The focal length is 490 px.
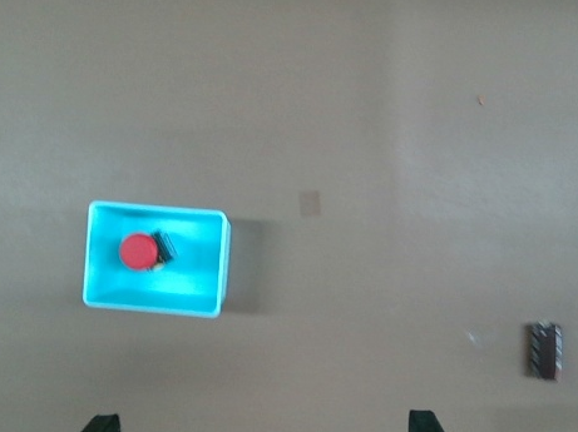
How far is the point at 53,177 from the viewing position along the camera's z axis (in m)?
0.585

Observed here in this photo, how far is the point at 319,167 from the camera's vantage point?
0.571 meters

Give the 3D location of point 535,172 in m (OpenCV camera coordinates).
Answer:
(0.287, -0.051, 0.559)

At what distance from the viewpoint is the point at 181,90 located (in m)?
0.582

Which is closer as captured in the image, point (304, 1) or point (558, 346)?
point (558, 346)

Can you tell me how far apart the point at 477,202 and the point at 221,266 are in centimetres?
30.2

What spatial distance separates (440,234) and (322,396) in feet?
0.769

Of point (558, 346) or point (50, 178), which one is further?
point (50, 178)

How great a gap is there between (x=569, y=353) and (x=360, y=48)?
432 mm

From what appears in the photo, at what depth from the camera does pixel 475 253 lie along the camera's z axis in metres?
0.558

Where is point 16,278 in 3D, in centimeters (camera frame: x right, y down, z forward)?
(-32.6, 7.6, 58.2)

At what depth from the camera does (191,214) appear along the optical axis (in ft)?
1.780

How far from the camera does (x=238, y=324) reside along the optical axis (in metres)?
0.568

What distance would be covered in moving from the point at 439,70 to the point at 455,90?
0.099 ft

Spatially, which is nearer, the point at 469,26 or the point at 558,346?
the point at 558,346

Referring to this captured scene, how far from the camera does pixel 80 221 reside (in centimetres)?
58.2

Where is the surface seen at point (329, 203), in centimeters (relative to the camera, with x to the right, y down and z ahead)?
(4.7, -1.4, 56.9)

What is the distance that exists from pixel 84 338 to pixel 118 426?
47.1 cm

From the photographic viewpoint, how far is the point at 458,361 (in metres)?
0.554

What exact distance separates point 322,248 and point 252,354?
150 millimetres

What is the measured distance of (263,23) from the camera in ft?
1.902
